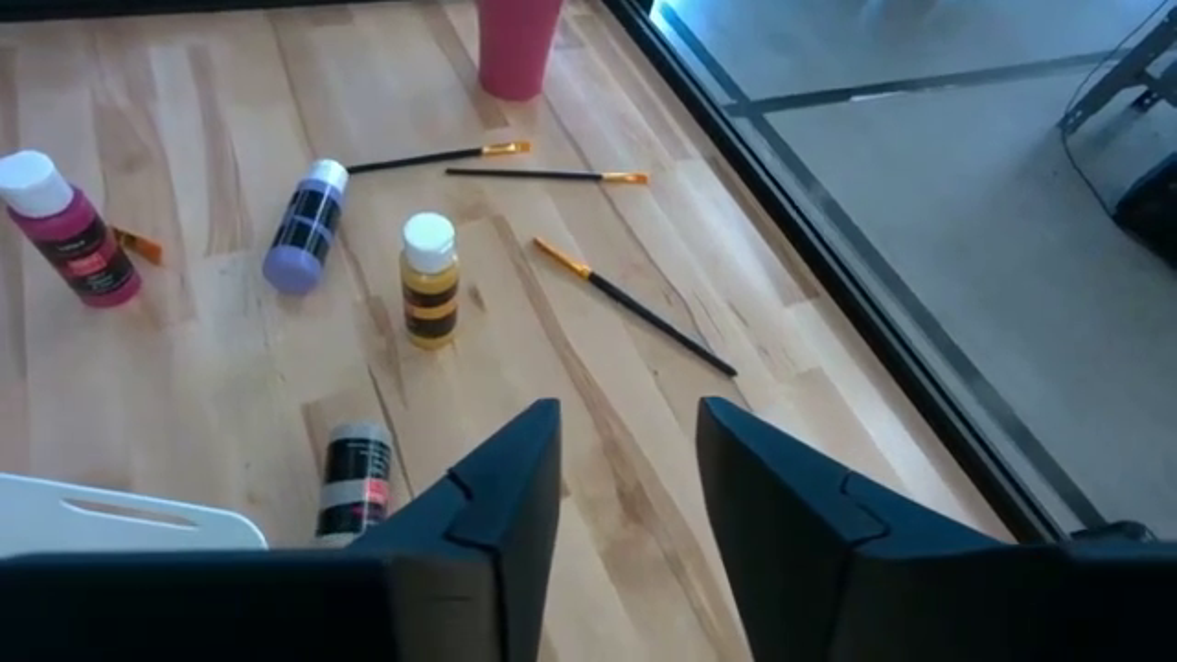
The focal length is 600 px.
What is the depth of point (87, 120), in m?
0.441
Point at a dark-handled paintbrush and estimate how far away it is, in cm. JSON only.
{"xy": [618, 177], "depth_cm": 51.5}
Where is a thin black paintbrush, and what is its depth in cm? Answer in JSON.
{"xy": [582, 269], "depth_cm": 44.9}
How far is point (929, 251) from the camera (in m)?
1.857
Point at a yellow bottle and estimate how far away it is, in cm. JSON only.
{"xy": [427, 254], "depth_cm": 32.1}
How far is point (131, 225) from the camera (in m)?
0.401
